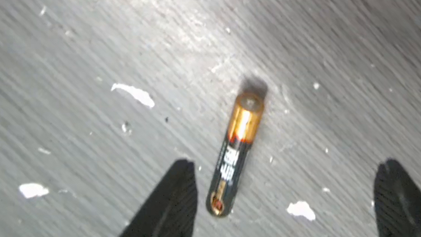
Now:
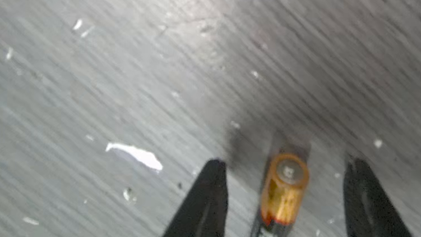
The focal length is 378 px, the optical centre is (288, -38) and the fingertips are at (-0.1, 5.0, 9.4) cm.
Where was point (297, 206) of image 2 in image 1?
[255, 129]
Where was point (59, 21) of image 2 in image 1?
out of view
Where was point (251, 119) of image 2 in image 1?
[224, 65]
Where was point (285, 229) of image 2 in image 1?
[245, 147]
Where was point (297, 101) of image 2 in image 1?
[258, 52]
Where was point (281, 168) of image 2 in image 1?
[244, 100]
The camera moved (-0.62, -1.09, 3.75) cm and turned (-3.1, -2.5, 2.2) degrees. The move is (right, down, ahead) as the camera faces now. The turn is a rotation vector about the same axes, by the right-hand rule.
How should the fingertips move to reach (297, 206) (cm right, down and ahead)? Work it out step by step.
Same point in image 1: (255, 129)
Lens distortion: small
With the camera's turn undone = (255, 129) rotated by (3.1, 2.5, -2.2) degrees = (278, 106)
Parallax in y = 106 - 206 = -100 px
Pixels from centre = 106 - (-38) = 144 px
Depth = (focal length * move down - pixels from centre * move ahead) / parallax = (378 * (-1.09) - 144 * 3.75) / (-100) = (-412.02 - 540) / (-100) = -952.02 / (-100) = 9.5 cm
Right of the camera ≈ 0.3 cm
Down from the camera ≈ 5.7 cm
From the fingertips = (right, down, depth) - fingertips = (0.3, 5.7, 9.5) - (-0.1, 5.0, 9.4) = (0.4, 0.7, 0.1) cm
Is that point where the fingertips would close? yes
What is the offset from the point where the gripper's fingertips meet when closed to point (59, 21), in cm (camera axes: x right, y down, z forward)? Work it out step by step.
Same point in image 1: out of view, so can't triangulate
Depth ≈ 9.5 cm
Right of the camera = (x - centre x) * depth / focal length = (59 - 288) * 9.5 / 378 = -5.8 cm
Down from the camera = (y - centre y) * depth / focal length = (21 - (-38)) * 9.5 / 378 = 1.5 cm
From the fingertips = (right, down, depth) - fingertips = (-5.8, 1.5, 9.5) - (-0.1, 5.0, 9.4) = (-5.7, -3.5, 0.1) cm
Is that point where the fingertips would close? no
